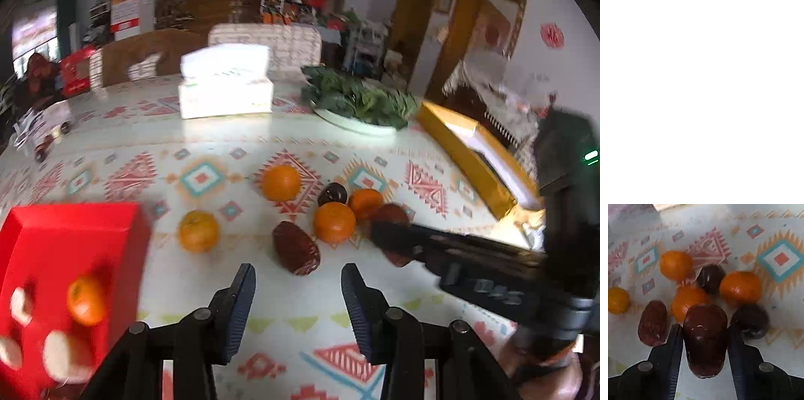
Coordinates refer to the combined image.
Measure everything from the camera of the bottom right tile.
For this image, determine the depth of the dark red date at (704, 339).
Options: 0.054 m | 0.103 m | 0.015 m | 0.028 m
0.103 m
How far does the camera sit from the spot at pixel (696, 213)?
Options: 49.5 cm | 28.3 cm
28.3 cm
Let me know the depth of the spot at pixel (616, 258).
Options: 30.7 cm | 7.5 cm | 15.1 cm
30.7 cm
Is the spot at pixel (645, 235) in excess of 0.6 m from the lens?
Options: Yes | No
No
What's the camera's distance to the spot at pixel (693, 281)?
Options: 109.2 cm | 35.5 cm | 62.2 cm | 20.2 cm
20.2 cm
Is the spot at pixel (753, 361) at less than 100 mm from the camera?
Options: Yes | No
Yes
